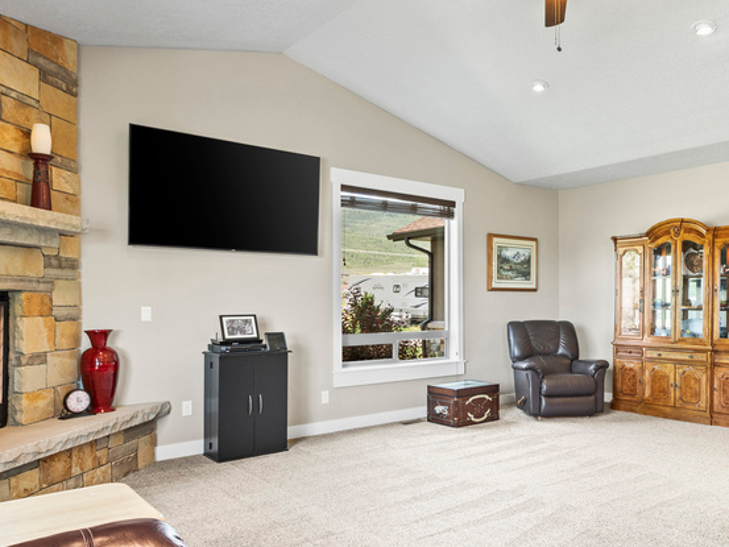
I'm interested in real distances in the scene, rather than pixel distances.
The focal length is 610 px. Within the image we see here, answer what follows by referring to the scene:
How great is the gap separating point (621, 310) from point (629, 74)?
106 inches

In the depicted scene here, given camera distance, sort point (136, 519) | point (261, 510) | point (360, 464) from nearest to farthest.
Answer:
point (136, 519)
point (261, 510)
point (360, 464)

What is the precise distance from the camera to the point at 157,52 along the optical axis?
4898mm

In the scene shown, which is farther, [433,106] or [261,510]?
[433,106]

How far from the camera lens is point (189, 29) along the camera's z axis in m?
4.57

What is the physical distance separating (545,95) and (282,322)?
294cm

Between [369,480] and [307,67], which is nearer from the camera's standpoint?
[369,480]

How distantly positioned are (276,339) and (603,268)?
154 inches

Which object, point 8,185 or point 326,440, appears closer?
point 8,185

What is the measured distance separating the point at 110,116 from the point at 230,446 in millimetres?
2473

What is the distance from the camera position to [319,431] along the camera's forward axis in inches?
214

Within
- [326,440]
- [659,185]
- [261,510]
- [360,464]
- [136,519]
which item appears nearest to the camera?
[136,519]

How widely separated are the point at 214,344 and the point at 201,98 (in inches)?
74.1

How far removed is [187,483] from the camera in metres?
4.14

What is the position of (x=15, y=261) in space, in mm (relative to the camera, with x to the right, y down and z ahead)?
(-2036, -58, 4118)

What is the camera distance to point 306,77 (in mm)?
5503

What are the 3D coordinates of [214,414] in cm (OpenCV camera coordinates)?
(-106, 104, 471)

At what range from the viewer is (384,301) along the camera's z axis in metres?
6.15

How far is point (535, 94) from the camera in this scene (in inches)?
201

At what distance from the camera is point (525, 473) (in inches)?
155

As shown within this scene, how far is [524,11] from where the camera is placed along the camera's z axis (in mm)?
4078

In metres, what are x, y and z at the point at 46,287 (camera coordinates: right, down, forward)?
(-1.96, 0.11, 4.32)

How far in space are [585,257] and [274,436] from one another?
4205 millimetres
